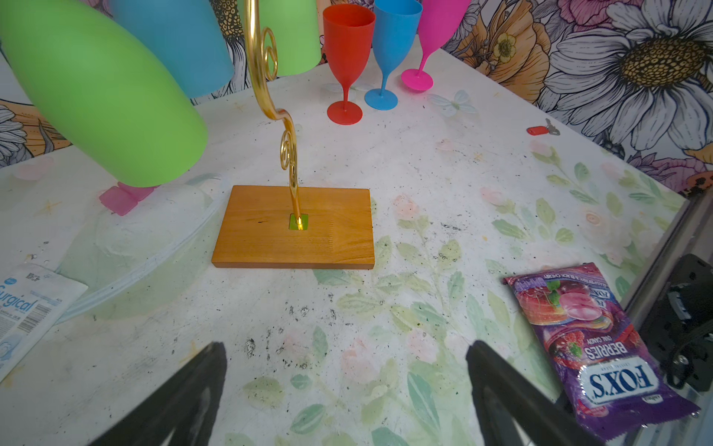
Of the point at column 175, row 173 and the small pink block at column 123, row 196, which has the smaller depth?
The point at column 175, row 173 is closer.
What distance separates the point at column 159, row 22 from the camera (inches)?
The depth is 7.9 inches.
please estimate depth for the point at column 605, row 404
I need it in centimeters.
Approximately 26.1 centimeters.
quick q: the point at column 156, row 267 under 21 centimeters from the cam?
No
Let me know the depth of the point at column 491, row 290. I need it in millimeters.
Around 345 millimeters.
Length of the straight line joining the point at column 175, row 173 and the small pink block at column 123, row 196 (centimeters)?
Estimated: 26.6 centimeters.
